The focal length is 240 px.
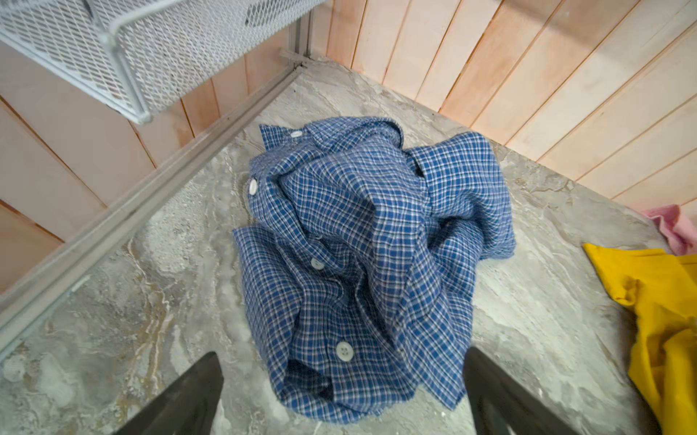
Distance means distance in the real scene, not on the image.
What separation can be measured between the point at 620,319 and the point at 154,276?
521 millimetres

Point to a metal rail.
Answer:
(150, 188)

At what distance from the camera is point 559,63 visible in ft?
1.141

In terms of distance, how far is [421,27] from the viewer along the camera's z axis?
1.253 ft

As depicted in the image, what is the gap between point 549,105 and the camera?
0.385 m

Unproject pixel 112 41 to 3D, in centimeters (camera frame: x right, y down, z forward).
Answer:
(-9.3, -7.0, 10.0)

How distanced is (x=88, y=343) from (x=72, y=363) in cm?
1.4

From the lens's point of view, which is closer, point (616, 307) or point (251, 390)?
point (251, 390)

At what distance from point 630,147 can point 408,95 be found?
0.351 m

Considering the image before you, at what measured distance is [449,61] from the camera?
39.7 centimetres

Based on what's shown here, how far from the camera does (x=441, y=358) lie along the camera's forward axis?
0.145 metres

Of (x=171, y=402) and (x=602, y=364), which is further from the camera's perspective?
(x=602, y=364)

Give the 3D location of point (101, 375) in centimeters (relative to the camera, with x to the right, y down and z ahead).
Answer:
(-17.8, 10.5, 18.0)

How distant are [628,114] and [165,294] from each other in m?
0.624

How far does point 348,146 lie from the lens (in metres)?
0.222

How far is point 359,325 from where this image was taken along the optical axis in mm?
191

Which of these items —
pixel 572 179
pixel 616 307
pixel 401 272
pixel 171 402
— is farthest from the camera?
pixel 572 179

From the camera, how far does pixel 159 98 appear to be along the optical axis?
13.8 cm
